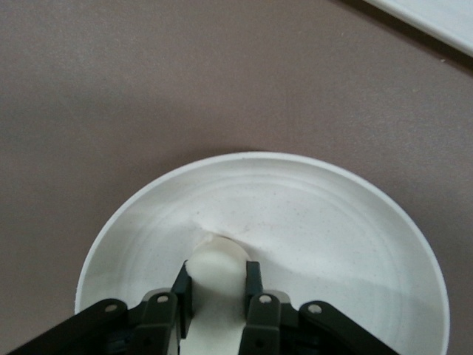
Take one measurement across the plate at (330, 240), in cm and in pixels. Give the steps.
True size ≈ 17.4 cm
Edges: (106, 223), (438, 266)
Apparent size = sqrt((438 - 106)^2 + (266 - 223)^2) = 335 px
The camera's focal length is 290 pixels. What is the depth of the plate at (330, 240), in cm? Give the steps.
Distance = focal length * true size / apparent size = 290 * 17.4 / 335 = 15.1 cm
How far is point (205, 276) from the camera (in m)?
0.138
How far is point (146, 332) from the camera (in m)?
0.092
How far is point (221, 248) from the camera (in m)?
0.149
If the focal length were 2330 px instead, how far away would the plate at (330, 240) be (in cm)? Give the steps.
Distance = focal length * true size / apparent size = 2330 * 17.4 / 335 = 121.0 cm
